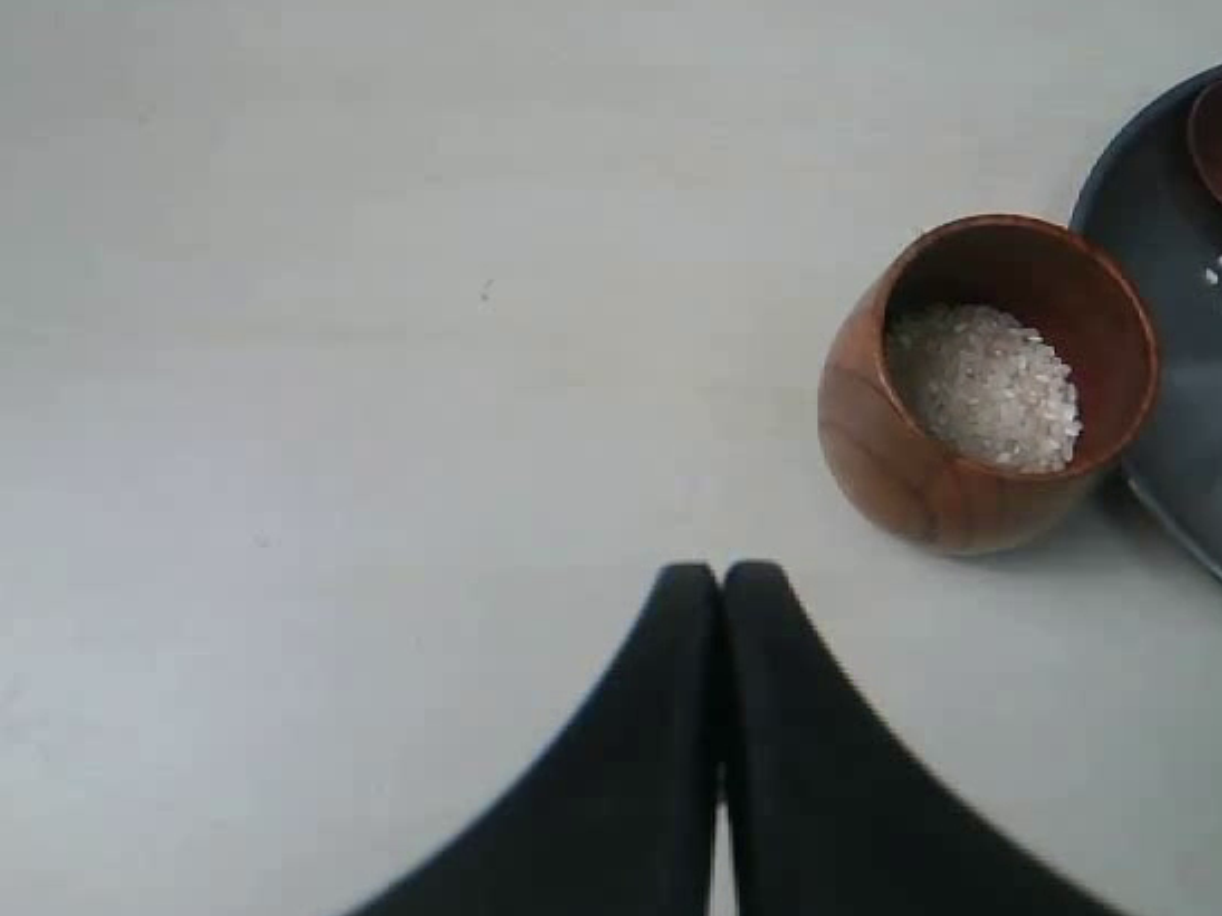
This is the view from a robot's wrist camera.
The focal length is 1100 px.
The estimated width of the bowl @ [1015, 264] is 87 mm.
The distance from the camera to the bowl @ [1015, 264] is 279 mm.
